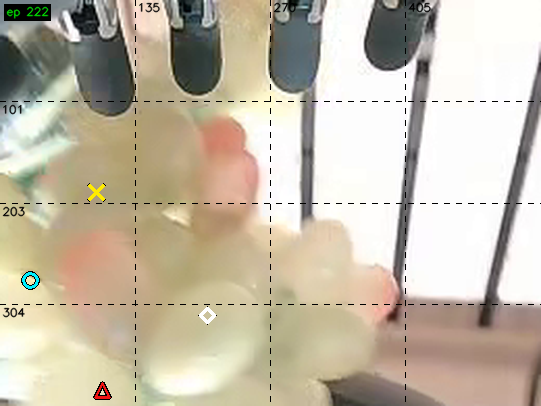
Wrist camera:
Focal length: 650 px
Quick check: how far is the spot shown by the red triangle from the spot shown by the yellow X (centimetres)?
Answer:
roughly 5.3 cm
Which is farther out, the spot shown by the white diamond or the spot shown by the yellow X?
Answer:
That's the spot shown by the yellow X.
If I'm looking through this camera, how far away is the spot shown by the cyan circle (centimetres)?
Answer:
Looks like 16.6 cm.
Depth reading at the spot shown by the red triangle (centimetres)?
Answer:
It's about 15.6 cm away.
